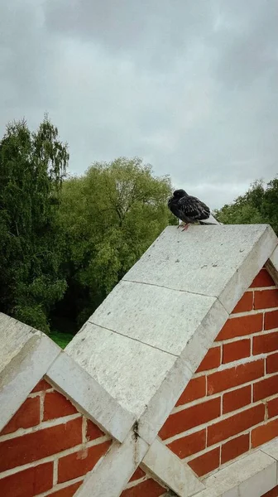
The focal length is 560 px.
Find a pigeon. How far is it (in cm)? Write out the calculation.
Location: (189, 209)
Opposite edges: (170, 198), (218, 224)
Size in pixels = √((218 − 170)² + (224 − 198)²) = 55 px
Actual size ≈ 29.1 cm
Depth = focal length × actual size / size in pixels = 560 × 29.1 / 55 = 296.3 cm
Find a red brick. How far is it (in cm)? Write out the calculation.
Location: (190, 417)
Opposite edges: (159, 433), (220, 402)
Size in pixels = √((220 − 159)² + (433 − 402)²) = 68 px
Actual size ≈ 21.8 cm
Depth = focal length × actual size / size in pixels = 560 × 21.8 / 68 = 179.5 cm
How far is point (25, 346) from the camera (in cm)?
146.3
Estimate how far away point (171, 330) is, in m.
1.760
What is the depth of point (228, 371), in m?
1.865
